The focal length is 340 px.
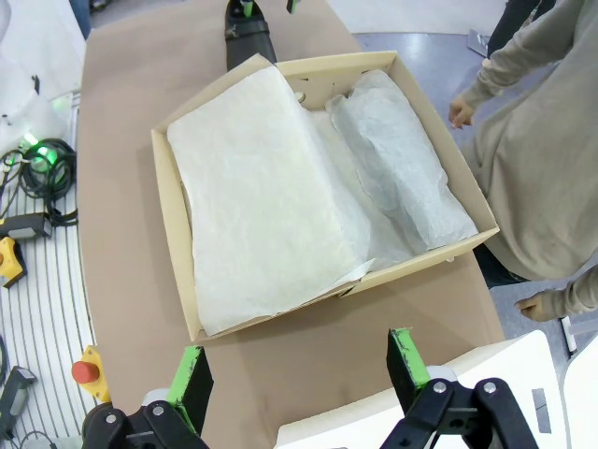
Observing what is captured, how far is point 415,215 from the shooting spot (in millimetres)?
426

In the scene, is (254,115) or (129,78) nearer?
(254,115)

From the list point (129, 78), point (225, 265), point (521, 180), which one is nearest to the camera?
point (225, 265)

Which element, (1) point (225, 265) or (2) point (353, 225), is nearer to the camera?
(2) point (353, 225)

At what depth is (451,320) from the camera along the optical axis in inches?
18.08

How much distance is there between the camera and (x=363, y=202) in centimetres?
51.5

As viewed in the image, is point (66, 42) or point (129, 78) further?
point (66, 42)

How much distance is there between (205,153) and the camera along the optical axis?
1.541 ft

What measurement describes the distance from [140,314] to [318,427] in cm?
28.1

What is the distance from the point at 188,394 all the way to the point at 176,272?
1.081 feet

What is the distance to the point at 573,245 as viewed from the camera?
1.521 feet

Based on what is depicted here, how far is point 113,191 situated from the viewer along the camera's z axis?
0.490m

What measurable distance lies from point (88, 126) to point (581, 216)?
0.888 m

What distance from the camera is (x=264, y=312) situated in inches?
14.62

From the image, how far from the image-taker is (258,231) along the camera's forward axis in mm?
410

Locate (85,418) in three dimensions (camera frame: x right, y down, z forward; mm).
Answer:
(-391, 342, 461)

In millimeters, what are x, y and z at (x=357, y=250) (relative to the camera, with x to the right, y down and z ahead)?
(63, 20, 362)

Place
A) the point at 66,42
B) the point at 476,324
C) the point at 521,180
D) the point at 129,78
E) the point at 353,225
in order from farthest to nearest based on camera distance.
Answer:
the point at 66,42, the point at 129,78, the point at 521,180, the point at 476,324, the point at 353,225

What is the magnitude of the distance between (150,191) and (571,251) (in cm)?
73.8

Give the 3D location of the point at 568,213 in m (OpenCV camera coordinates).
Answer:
(0.451, -0.029, 0.438)

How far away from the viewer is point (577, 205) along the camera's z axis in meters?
0.413

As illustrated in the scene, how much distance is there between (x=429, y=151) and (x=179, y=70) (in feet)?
1.610

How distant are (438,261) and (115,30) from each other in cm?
86.2
